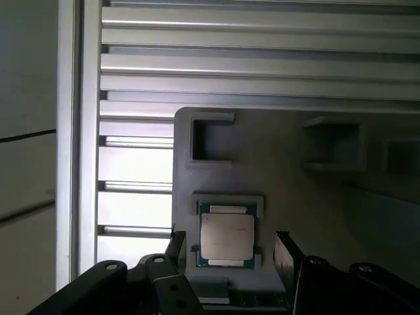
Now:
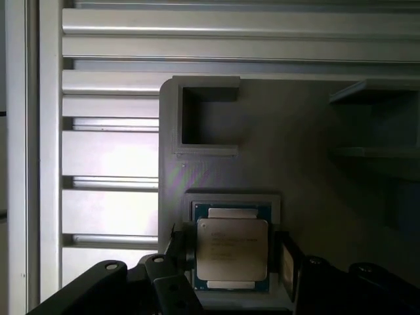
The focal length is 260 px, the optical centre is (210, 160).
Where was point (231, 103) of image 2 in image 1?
[228, 127]
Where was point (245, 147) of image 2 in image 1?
[238, 161]
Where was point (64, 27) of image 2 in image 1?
[102, 67]
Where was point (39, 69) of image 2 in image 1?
[81, 99]
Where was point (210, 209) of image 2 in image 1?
[211, 206]
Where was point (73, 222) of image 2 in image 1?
[105, 216]
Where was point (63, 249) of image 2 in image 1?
[98, 237]
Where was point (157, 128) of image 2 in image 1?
[171, 145]
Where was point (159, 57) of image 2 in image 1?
[173, 91]
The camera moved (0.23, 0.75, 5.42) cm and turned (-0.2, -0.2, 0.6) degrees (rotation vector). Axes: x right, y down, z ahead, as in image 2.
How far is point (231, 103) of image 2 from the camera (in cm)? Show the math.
Match in image 1: (228, 127)
Lens distortion: small
Without the rotation = (228, 127) rotated by (0.2, 0.2, -0.6) degrees = (229, 126)
Parallax in y = 126 - 103 = 23 px
Pixels from centre = 126 - 160 = -34 px
Depth = (focal length * move down - pixels from centre * move ahead) / parallax = (260 * 0.75 - (-34) * 5.42) / 23 = (195 - (-184.28)) / 23 = 379.28 / 23 = 16.5 cm
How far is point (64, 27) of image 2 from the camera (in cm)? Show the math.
Match in image 1: (102, 67)
Lens distortion: small
Without the rotation = (102, 67) rotated by (0.2, 0.2, -0.6) degrees = (102, 67)
Parallax in y = 67 - 27 = 40 px
Pixels from centre = 67 - 160 = -93 px
Depth = (focal length * move down - pixels from centre * move ahead) / parallax = (260 * 0.75 - (-93) * 5.42) / 40 = (195 - (-504.06)) / 40 = 699.06 / 40 = 17.5 cm
